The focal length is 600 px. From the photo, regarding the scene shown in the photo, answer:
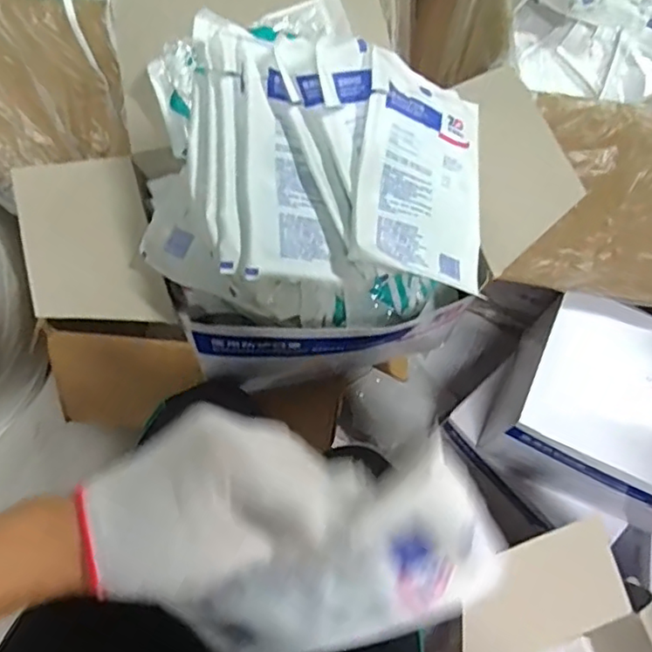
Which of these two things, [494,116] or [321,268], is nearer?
[321,268]

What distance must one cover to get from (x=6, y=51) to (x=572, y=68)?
1.993 ft

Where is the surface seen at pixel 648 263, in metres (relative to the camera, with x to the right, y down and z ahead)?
(0.349, -0.068, 0.641)

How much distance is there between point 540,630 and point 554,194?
41.9 cm

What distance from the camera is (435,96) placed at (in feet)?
1.680

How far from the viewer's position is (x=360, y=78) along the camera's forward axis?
18.47 inches

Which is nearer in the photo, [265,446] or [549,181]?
[265,446]

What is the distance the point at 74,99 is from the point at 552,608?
70.3 cm

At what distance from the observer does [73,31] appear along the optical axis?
596mm

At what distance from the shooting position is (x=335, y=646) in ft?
1.177

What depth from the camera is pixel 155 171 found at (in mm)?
587

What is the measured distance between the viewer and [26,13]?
0.597 meters

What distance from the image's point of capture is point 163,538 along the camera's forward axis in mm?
267

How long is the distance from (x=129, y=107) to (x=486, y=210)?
344 millimetres

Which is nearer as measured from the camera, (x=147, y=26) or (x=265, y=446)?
(x=265, y=446)

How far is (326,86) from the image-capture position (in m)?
0.440

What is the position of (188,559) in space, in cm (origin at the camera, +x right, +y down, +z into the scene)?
(-6.2, 10.6, 27.6)

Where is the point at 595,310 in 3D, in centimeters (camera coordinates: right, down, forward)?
(31.6, -1.9, 69.7)

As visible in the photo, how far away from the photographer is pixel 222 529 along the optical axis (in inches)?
11.02

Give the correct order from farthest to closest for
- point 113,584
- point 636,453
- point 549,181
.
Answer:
1. point 636,453
2. point 549,181
3. point 113,584

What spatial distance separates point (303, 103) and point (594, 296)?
1.382 feet

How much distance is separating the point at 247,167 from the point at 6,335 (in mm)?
501

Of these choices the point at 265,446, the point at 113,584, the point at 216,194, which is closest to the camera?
the point at 113,584
